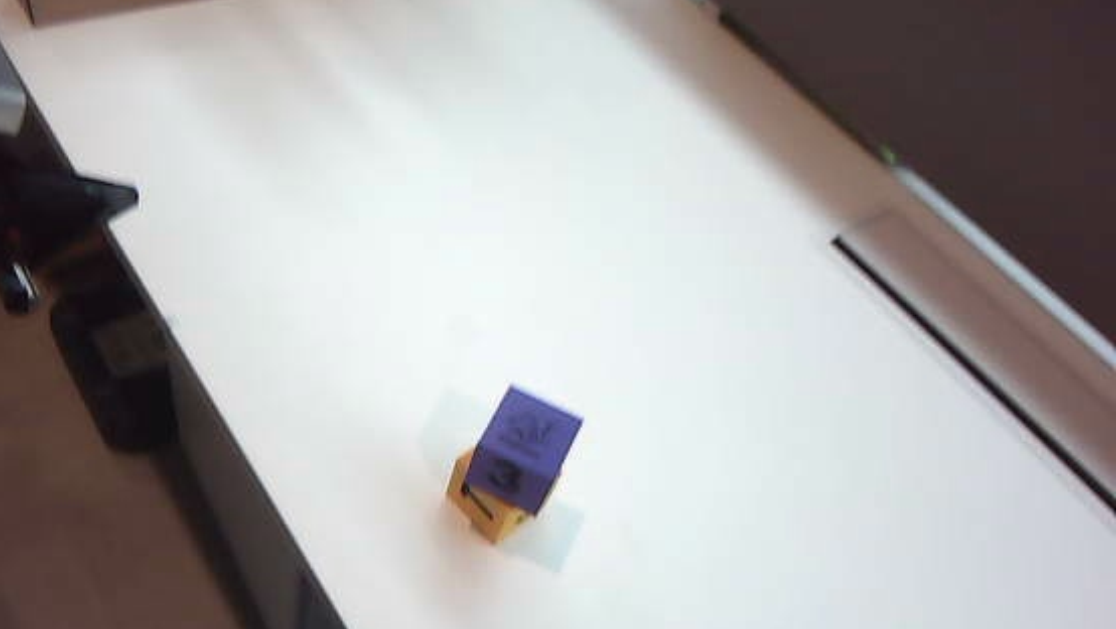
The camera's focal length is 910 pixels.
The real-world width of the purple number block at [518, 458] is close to 5 cm.
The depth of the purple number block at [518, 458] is 53 cm.
